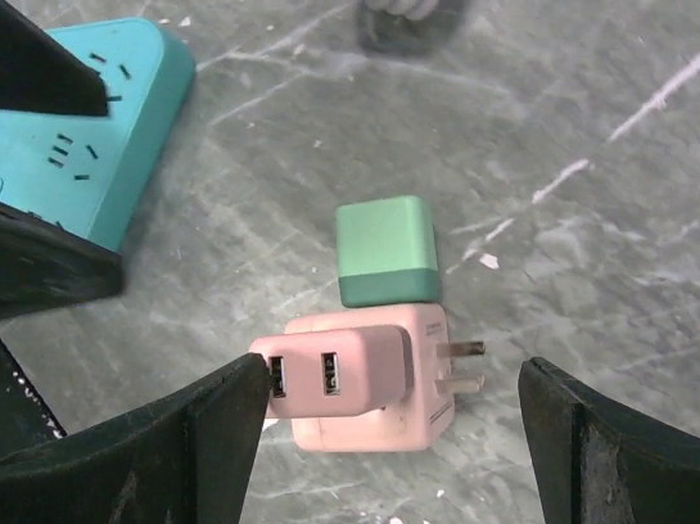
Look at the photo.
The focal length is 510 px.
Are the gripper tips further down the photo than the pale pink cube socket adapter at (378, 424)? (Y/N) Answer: N
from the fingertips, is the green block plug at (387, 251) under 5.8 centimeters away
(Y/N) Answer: N
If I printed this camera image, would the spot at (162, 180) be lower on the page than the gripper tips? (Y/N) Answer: N
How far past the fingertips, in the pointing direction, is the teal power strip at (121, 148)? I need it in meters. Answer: around 0.132 meters
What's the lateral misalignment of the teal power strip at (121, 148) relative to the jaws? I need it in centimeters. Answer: left 14.0 centimeters
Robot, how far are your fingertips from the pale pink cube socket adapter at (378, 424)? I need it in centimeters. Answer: around 4.9 centimeters
